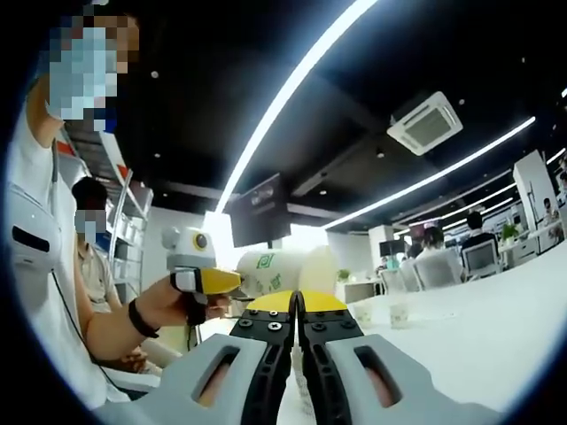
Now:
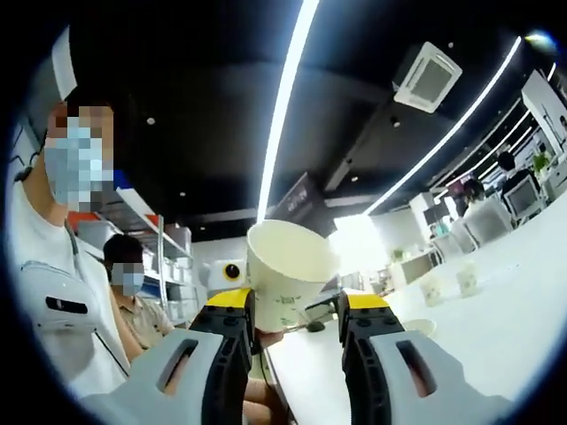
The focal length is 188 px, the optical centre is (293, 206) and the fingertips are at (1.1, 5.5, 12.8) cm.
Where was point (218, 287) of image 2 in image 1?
[186, 252]
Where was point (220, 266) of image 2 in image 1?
[191, 234]
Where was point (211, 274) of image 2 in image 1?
[181, 239]
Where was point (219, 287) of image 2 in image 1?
[187, 253]
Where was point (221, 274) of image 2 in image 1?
[191, 242]
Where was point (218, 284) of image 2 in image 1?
[187, 250]
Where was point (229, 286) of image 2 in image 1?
[198, 255]
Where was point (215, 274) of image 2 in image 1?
[185, 239]
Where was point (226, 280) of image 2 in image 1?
[195, 248]
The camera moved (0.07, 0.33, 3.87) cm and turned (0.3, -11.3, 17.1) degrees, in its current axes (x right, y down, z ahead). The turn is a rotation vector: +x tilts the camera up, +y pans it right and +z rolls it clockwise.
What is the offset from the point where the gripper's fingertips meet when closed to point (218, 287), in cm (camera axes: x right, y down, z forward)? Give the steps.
In image 1: (186, 252)
Lens distortion: too large to triangulate
Estimated depth ≈ 22.4 cm
Right of the camera ≈ -10.2 cm
Down from the camera ≈ 10.9 cm
Offset = (right, down, depth) − fingertips = (-10.2, 10.9, 22.4) − (1.1, 5.5, 12.8) = (-11.3, 5.4, 9.6) cm
Would closing now pinch that exact spot? no
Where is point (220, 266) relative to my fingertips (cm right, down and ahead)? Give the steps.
In image 1: (191, 234)
Lens distortion: too large to triangulate
Estimated depth ≈ 24.7 cm
Right of the camera ≈ -10.6 cm
Down from the camera ≈ 8.7 cm
Offset = (right, down, depth) − fingertips = (-10.6, 8.7, 24.7) − (1.1, 5.5, 12.8) = (-11.7, 3.2, 11.9) cm
Would closing now pinch that exact spot? no
